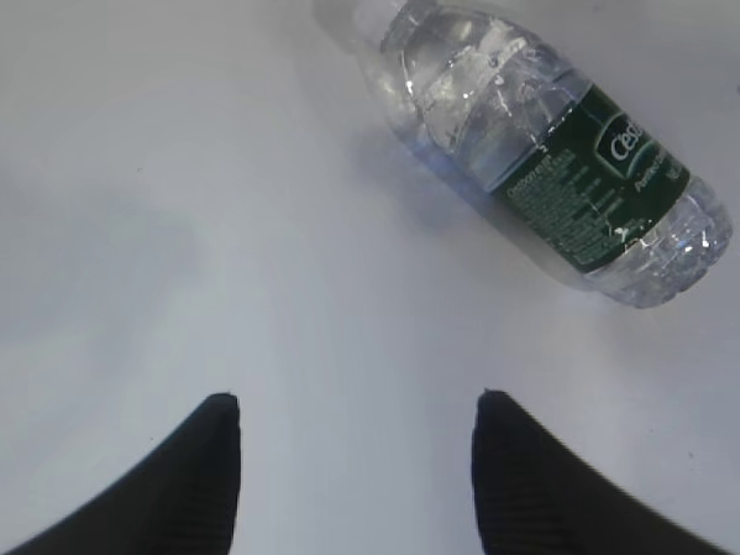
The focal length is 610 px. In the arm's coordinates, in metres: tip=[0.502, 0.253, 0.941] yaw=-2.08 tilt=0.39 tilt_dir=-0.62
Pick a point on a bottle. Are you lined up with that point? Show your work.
Bottle: pixel (470, 85)
Going straight down, the gripper lands at: (335, 351)
Offset right in the image ≈ 0.052 m
Offset up in the image ≈ 0.112 m
Image right, in the arm's axes = (cos(yaw), sin(yaw)) = (cos(-2.08), sin(-2.08)) = (-0.487, -0.873)
Image up, in the arm's axes = (-sin(yaw), cos(yaw)) = (0.873, -0.487)
Move = offset right * image right + offset up * image up = 0.052 * (-0.487, -0.873) + 0.112 * (0.873, -0.487) = (0.072, -0.100) m
Target = tip + move = (0.502, 0.253) + (0.072, -0.100) = (0.574, 0.153) m
Distance to move = sqrt(0.072^2 + (-0.100)^2) = 0.123 m
Lined up (within 0.02 m)? 0.123 >= 0.02, so no
